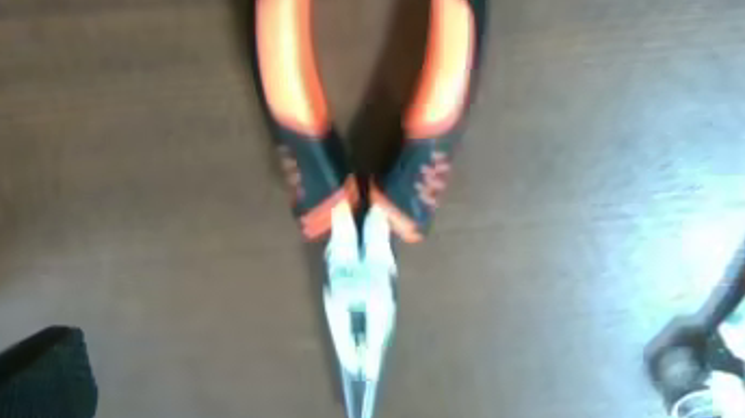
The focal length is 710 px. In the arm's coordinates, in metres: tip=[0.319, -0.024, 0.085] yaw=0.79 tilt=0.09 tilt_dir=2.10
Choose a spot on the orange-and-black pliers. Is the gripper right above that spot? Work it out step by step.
Orange-and-black pliers: pixel (351, 209)
Where the gripper would land: (423, 147)
Gap right in the picture ≈ -0.018 m
Gap up in the picture ≈ -0.020 m
Picture right, in the arm's axes = (cos(yaw), sin(yaw)) = (cos(0.79), sin(0.79)) = (0.704, 0.710)
Picture up, in the arm's axes = (-sin(yaw), cos(yaw)) = (-0.710, 0.704)
Move = gap right × picture right + gap up × picture up = -0.018 × (0.704, 0.710) + (-0.020) × (-0.710, 0.704) = (0.002, -0.027) m
New position = tip + move = (0.319, -0.024) + (0.002, -0.027) = (0.321, -0.051) m
Distance to move = √(0.002² + (-0.027)²) = 0.027 m
Lined up (within 0.02 m)? 0.027 ≥ 0.02, so no
